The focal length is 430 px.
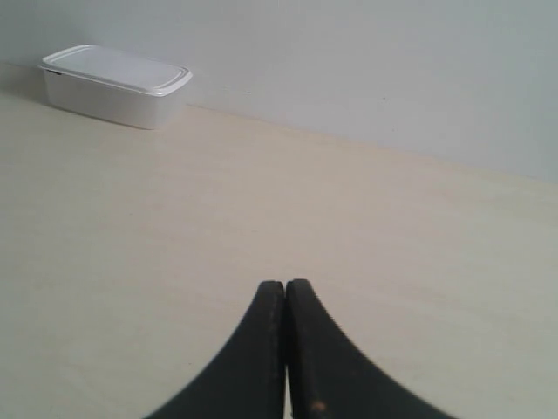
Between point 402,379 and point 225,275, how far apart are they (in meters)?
0.169

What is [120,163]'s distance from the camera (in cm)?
52.1

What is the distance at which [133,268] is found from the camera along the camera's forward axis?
379 mm

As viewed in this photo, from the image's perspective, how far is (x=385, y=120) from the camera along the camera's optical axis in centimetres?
68.0

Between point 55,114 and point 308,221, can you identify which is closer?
point 308,221

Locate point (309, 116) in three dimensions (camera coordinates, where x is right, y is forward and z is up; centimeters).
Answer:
(5.1, 69.6, 12.4)

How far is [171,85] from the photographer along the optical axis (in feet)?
1.964

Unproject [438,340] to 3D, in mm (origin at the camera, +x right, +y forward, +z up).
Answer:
(136, 368, -126)

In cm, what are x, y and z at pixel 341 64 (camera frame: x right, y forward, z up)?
(9.5, 64.3, 19.2)

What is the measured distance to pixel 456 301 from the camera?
41.5 cm

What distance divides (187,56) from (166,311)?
45.1cm

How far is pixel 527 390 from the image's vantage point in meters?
0.340

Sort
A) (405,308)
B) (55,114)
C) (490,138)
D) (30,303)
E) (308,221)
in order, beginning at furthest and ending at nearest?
(490,138) → (55,114) → (308,221) → (405,308) → (30,303)

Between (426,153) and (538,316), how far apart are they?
13.25 inches

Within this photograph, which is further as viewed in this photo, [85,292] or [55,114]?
[55,114]

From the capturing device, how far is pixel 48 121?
0.578 meters

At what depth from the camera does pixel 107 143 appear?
0.557 meters

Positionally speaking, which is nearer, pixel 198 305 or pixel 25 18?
pixel 198 305

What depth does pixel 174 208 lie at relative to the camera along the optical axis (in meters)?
0.464

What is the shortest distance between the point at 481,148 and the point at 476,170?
0.116 ft

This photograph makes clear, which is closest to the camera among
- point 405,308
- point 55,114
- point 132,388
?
point 132,388

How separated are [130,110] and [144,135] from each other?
0.041 metres

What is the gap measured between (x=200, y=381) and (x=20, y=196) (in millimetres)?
439
